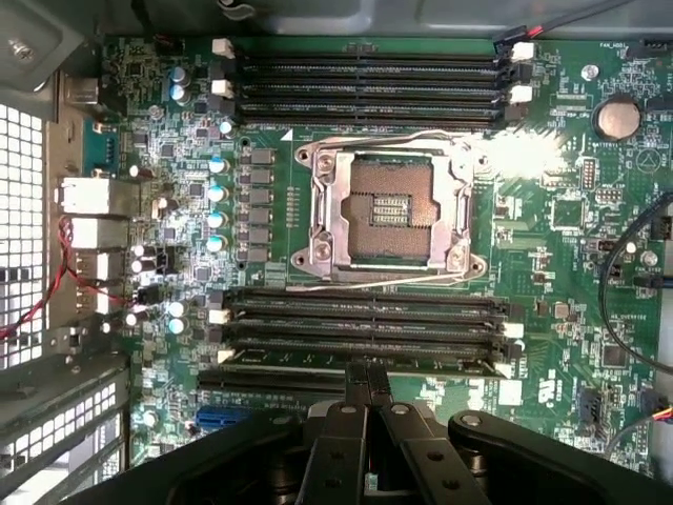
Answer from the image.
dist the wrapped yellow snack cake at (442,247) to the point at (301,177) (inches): not in this picture
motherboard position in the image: (546,210)
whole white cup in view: no
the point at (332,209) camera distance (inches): 8.4
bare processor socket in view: yes
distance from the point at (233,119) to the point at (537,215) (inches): 6.5
